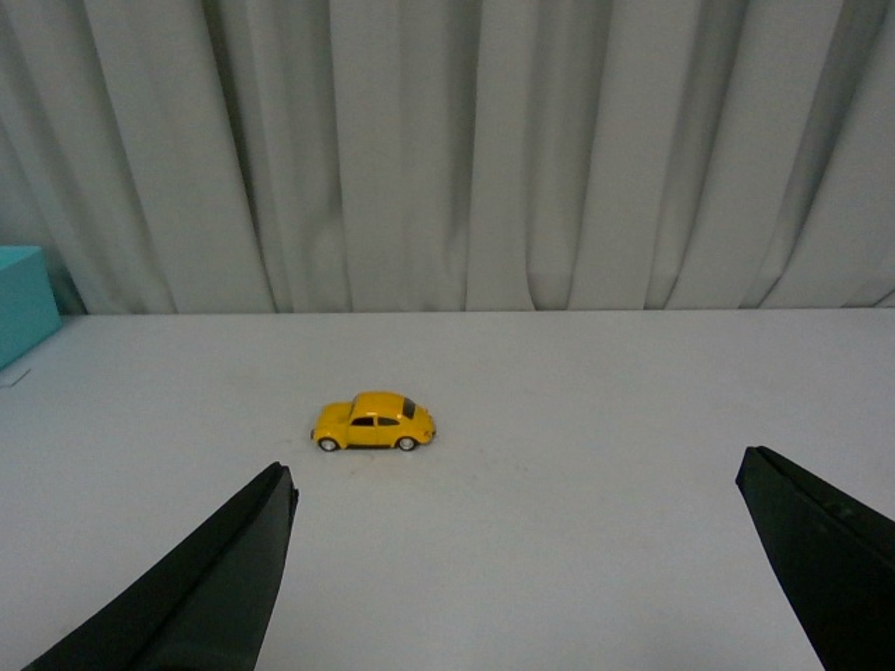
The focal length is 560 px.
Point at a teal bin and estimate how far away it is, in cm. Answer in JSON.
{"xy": [30, 315], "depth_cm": 62.6}
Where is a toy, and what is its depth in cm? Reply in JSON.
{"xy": [381, 418], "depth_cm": 46.0}
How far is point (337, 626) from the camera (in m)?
0.348
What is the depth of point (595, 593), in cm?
36.5
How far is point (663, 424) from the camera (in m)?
0.515
